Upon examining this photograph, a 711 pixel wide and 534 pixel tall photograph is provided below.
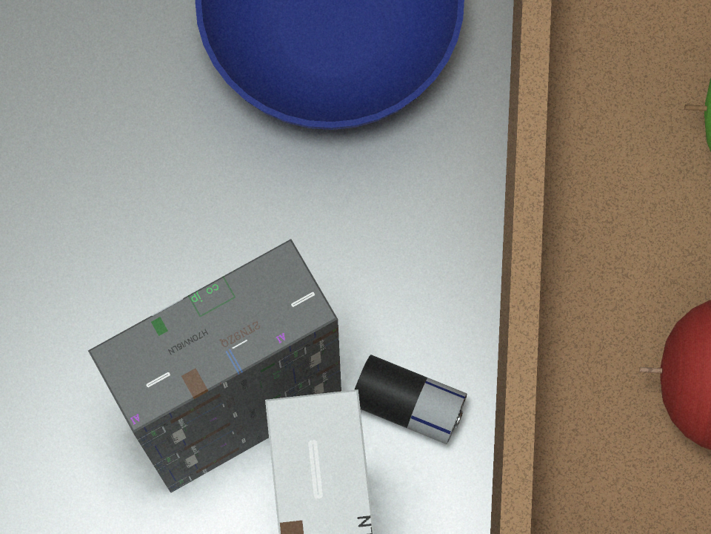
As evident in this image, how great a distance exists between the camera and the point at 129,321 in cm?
99.6

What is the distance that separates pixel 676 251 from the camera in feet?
3.281

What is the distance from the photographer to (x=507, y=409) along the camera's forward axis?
2.977 feet

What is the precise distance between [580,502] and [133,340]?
0.258 metres

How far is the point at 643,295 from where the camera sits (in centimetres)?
99.4

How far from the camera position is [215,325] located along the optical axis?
82.4 cm

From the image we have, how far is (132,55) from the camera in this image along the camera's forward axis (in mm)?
1030

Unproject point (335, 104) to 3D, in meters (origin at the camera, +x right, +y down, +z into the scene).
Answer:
(-0.010, -0.080, 1.013)

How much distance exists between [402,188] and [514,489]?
0.603 ft

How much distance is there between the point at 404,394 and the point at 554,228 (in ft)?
0.384

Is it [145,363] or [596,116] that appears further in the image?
[596,116]

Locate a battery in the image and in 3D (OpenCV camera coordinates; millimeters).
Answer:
(409, 399), at (26, 62, 960)

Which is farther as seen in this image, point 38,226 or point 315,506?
point 38,226

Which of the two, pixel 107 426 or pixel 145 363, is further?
pixel 107 426

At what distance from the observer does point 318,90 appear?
3.349 feet

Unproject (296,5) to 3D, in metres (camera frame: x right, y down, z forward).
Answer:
(-0.030, -0.132, 1.033)

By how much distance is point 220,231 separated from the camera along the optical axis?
1.007 m
